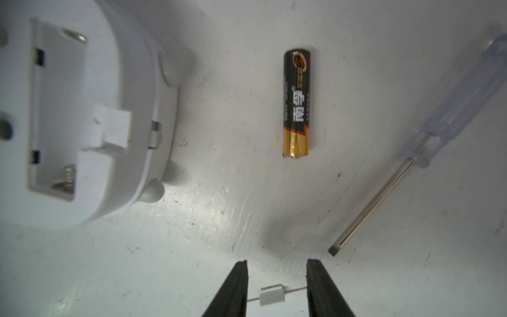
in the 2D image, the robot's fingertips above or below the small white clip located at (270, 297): Above
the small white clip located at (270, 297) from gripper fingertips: 0.041 m
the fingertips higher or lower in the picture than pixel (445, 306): Higher
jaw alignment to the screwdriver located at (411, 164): Right: 0.087 m and up: 0.041 m
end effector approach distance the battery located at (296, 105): 0.033 m
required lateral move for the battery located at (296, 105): Right
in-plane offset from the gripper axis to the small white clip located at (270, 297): Right: 0.002 m and down: 0.040 m
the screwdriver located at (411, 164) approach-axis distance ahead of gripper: 0.034 m
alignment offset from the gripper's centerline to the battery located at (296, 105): Right: 0.015 m and up: 0.073 m
